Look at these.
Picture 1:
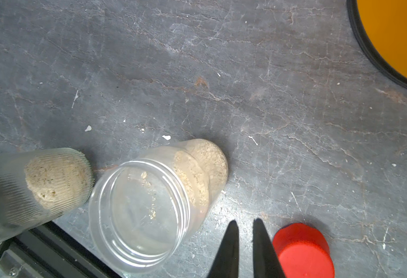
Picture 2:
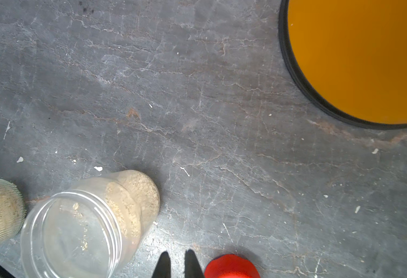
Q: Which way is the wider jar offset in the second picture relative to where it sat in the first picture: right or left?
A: left
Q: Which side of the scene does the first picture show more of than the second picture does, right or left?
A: left
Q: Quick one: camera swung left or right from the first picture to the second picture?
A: right
